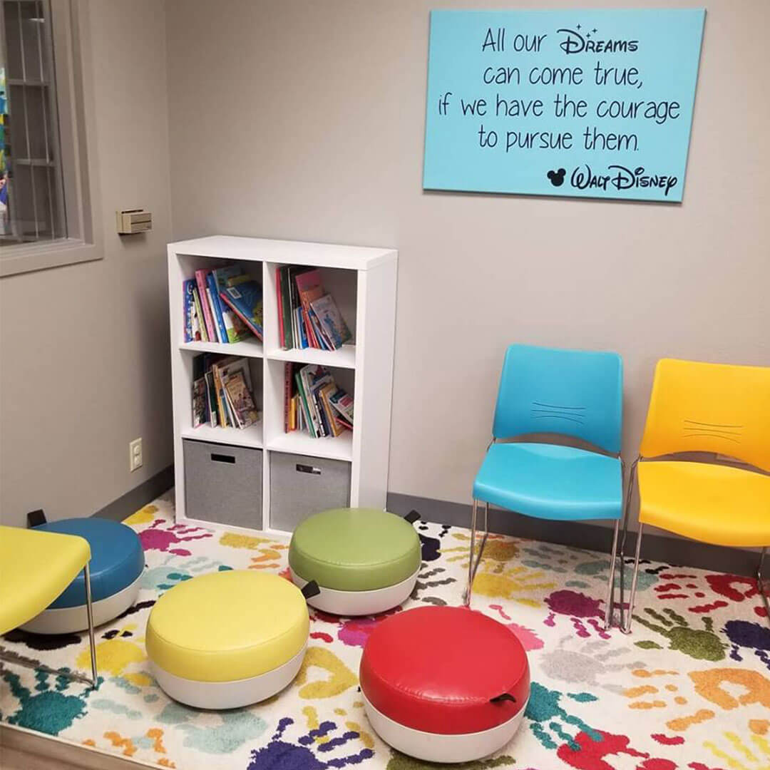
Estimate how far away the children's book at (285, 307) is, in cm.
283.2
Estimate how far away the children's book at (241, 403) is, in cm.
310.4
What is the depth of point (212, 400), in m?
3.045
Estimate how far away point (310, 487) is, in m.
2.887
